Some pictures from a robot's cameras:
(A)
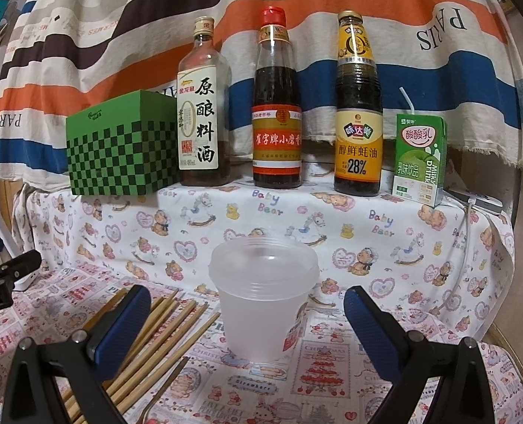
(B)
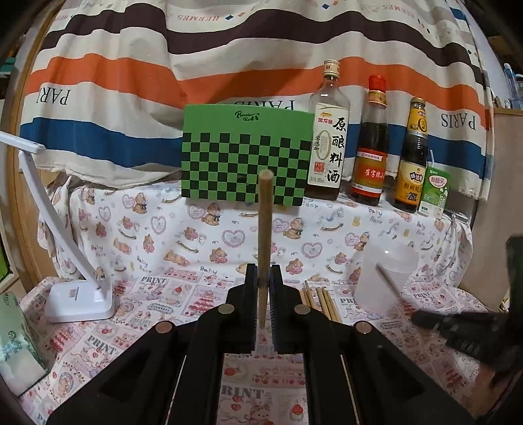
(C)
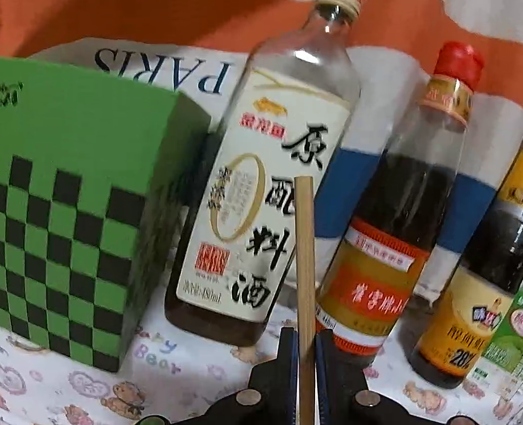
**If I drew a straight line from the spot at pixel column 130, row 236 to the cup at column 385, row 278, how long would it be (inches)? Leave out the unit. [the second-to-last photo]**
17

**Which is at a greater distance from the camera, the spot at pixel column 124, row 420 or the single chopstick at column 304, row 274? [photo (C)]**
spot at pixel column 124, row 420

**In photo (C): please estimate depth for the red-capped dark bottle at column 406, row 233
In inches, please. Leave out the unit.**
7

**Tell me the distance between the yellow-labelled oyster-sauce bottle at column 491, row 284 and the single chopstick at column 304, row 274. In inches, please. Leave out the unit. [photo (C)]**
7

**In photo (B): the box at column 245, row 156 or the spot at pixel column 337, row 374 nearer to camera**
spot at pixel column 337, row 374

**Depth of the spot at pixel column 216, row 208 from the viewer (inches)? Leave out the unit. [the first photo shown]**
10

